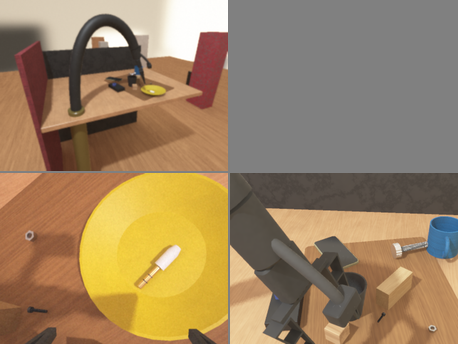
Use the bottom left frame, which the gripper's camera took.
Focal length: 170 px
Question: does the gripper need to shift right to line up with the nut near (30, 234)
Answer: no

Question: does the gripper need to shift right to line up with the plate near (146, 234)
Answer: yes

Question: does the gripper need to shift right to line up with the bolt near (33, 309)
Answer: no

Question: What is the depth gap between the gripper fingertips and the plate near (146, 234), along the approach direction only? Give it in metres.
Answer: Roughly 0.101 metres.

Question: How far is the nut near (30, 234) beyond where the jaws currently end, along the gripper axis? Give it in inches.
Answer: Looks like 5.6 inches.

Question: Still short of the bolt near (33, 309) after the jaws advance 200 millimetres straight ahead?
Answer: no

